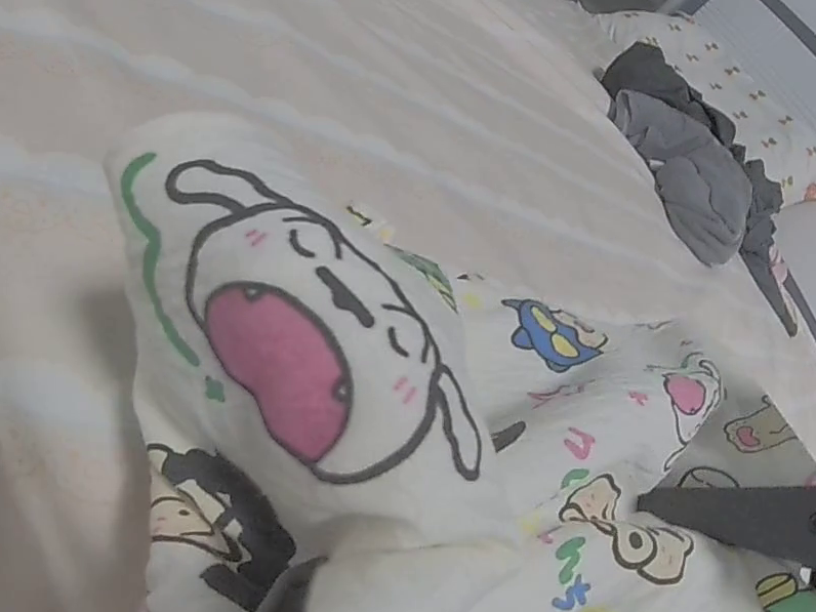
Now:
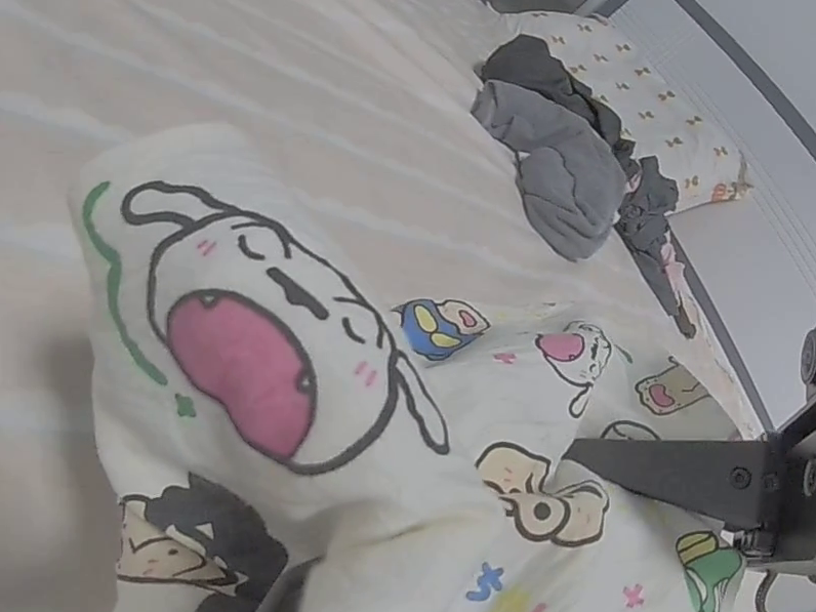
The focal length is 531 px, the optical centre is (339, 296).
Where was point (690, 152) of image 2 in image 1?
[784, 152]
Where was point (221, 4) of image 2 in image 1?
[419, 23]
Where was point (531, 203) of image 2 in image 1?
[674, 211]
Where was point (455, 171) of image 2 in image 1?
[619, 184]
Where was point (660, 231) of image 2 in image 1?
[768, 232]
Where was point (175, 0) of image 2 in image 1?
[388, 20]
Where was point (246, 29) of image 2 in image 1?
[446, 49]
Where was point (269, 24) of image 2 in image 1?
[457, 42]
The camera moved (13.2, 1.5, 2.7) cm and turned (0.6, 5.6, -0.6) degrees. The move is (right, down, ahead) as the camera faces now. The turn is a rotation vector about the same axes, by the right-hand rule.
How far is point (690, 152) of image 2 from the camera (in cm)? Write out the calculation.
In image 1: (784, 152)
Lens distortion: too large to triangulate
Depth by eye: about 104.5 cm
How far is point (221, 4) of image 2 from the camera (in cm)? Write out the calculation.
In image 1: (419, 23)
Lens distortion: too large to triangulate
Depth by eye: about 41.8 cm
